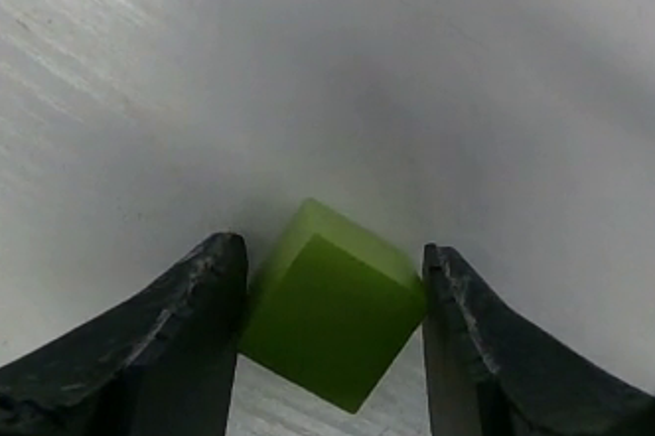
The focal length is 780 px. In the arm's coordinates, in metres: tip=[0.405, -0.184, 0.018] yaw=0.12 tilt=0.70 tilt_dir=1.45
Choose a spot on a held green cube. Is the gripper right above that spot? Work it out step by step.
Held green cube: pixel (330, 304)
Spot straight below the gripper: (329, 259)
Gap right in the picture ≈ -0.002 m
Gap up in the picture ≈ -0.002 m
Picture right, in the arm's axes = (cos(yaw), sin(yaw)) = (cos(0.12), sin(0.12)) = (0.993, 0.120)
Picture up, in the arm's axes = (-sin(yaw), cos(yaw)) = (-0.120, 0.993)
Move = gap right × picture right + gap up × picture up = -0.002 × (0.993, 0.120) + (-0.002) × (-0.120, 0.993) = (-0.002, -0.002) m
New position = tip + move = (0.405, -0.184) + (-0.002, -0.002) = (0.403, -0.186) m
Distance to move = √((-0.002)² + (-0.002)²) = 0.003 m
Lined up (within 0.02 m)? 0.003 < 0.02, so yes
